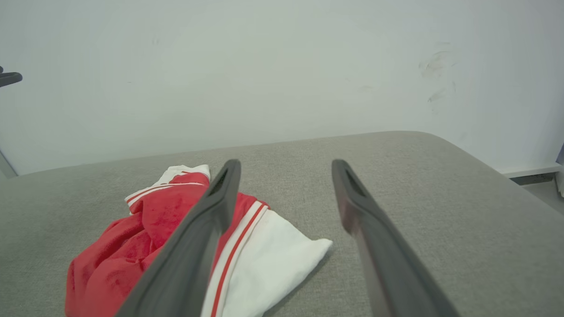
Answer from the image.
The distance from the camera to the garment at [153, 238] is 0.219 m.
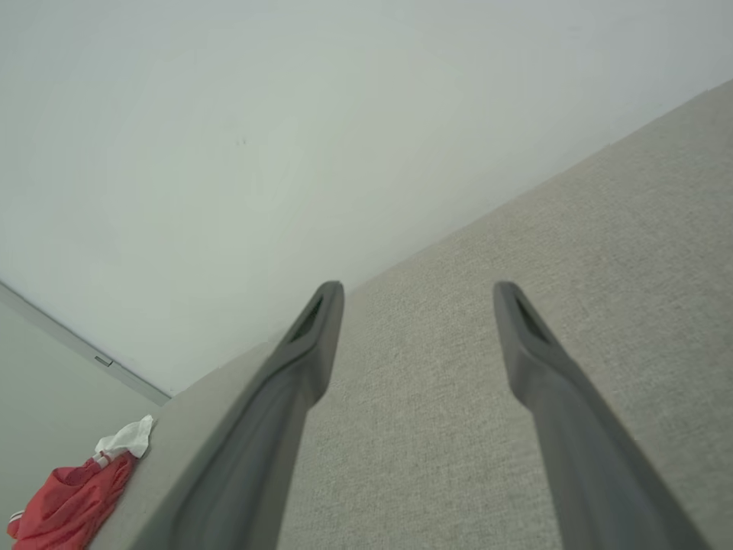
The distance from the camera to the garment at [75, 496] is 0.476 m.
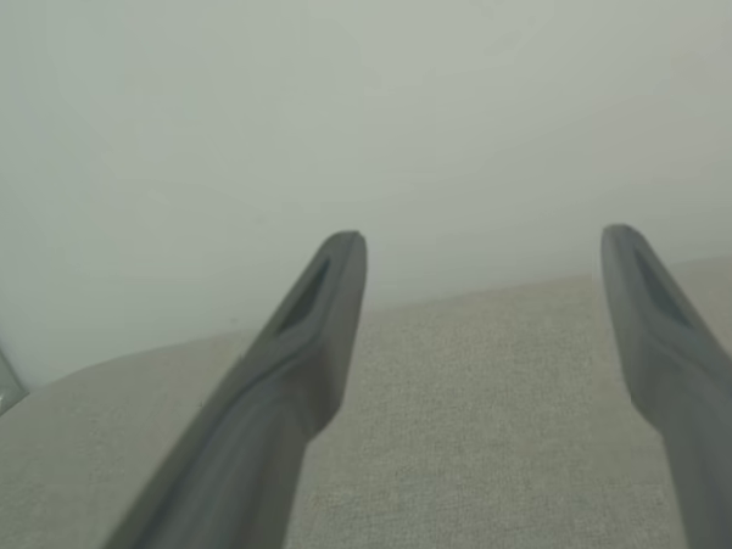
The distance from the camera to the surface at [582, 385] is 0.352 m.
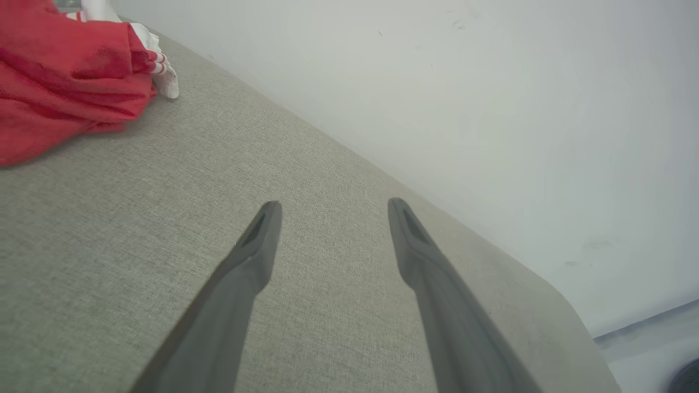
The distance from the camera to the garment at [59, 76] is 0.155 m.
